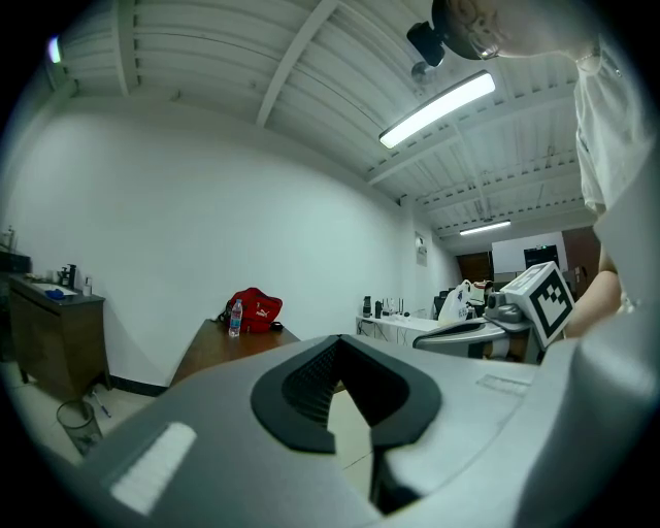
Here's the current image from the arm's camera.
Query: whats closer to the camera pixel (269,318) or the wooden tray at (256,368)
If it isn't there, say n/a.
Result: n/a
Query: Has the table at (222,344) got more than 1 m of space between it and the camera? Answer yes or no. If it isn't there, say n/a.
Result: No.
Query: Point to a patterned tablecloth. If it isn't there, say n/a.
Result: n/a
